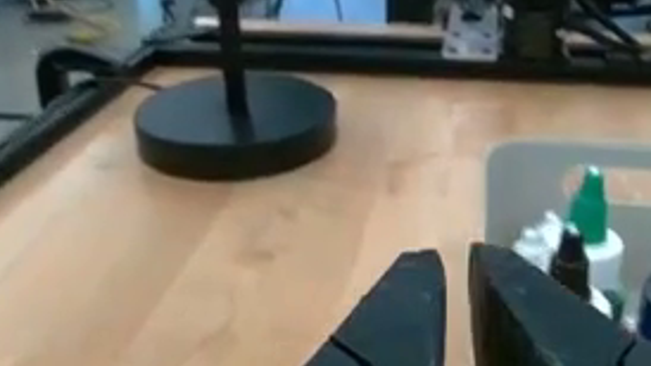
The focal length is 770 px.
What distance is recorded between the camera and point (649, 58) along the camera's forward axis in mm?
688

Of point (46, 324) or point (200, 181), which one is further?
point (200, 181)

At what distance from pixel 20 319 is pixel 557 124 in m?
0.42

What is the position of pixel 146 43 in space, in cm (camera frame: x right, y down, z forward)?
(-17.7, -13.9, 77.3)

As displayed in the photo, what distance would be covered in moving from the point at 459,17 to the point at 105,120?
34.2 centimetres

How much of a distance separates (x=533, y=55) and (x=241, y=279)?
0.40 meters

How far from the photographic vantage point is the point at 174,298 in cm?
42.6

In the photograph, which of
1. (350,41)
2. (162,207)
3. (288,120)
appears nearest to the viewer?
(162,207)

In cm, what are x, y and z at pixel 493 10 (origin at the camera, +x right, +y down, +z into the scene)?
(16.4, -16.8, 73.3)

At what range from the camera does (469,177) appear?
53.7 cm

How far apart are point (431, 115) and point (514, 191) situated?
0.26 meters

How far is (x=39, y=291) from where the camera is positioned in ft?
1.43

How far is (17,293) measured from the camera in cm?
43.5

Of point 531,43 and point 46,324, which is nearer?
point 46,324

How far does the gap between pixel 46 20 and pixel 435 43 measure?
3.64 meters

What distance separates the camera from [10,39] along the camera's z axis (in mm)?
3717

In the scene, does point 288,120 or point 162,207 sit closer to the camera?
point 162,207

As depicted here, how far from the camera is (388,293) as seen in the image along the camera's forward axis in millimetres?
88

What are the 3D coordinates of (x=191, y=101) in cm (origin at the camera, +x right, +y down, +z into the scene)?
(-10.5, -6.6, 61.5)

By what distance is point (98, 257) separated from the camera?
46.3 cm

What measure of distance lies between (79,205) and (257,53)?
28.4 cm

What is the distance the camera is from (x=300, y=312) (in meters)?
0.41

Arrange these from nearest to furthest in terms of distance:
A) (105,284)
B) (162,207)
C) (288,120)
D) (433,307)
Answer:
1. (433,307)
2. (105,284)
3. (162,207)
4. (288,120)
